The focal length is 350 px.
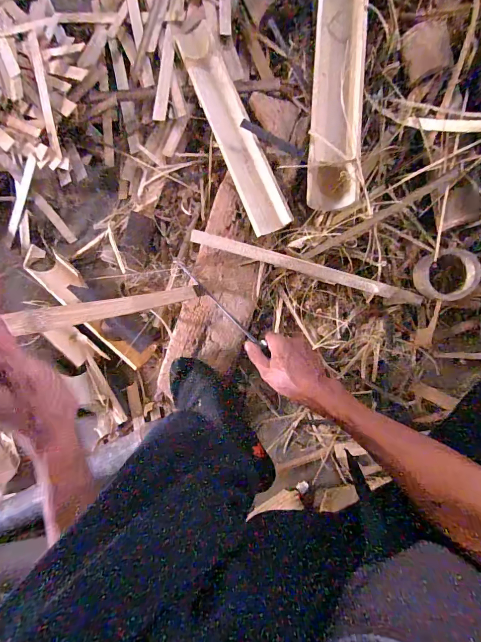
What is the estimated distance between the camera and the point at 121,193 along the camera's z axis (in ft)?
2.13

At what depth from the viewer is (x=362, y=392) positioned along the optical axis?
58.1 centimetres

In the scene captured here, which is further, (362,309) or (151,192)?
(151,192)

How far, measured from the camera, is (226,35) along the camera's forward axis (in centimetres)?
59.3

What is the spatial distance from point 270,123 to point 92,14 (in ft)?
1.41

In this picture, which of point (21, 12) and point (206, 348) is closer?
point (206, 348)

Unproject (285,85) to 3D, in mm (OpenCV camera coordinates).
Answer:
(76, -394, 584)

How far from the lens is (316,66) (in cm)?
53.6

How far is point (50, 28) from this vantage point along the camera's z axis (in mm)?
646

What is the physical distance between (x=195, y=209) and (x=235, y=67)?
0.817 feet

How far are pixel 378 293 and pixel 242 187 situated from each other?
10.89 inches

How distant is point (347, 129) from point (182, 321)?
1.288 feet

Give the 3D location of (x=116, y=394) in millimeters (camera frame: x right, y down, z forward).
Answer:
(-236, 139, 659)

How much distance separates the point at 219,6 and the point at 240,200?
337mm

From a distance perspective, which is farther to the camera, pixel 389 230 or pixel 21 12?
pixel 21 12

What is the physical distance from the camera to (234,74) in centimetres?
60.0

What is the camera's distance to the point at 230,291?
0.58m

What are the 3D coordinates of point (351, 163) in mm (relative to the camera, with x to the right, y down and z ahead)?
(160, -227, 505)

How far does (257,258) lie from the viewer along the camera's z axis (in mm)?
562

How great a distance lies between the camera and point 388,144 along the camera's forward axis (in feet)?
1.76

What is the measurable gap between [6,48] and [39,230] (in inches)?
12.78
